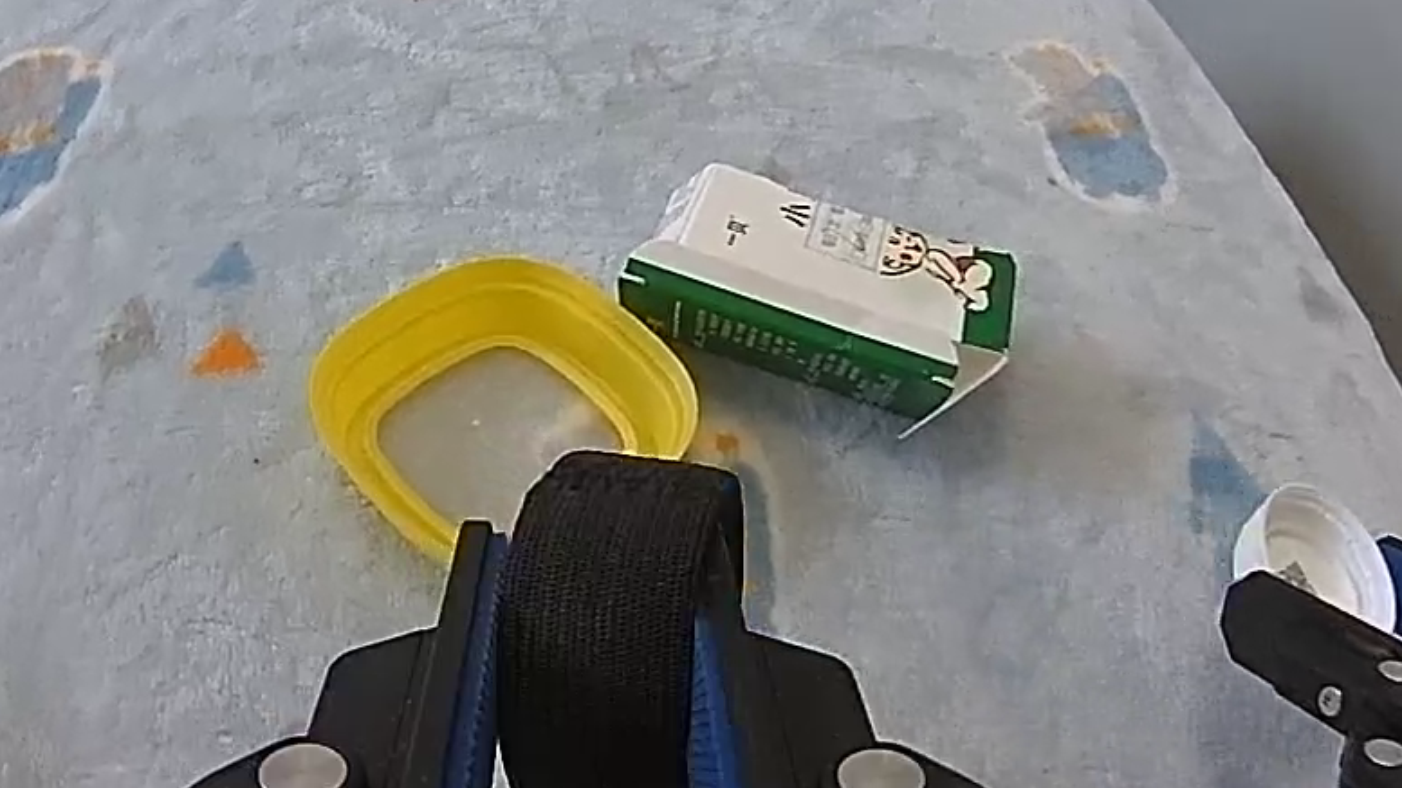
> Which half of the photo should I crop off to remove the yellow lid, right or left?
left
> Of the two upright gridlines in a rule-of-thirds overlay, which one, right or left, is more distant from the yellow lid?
right
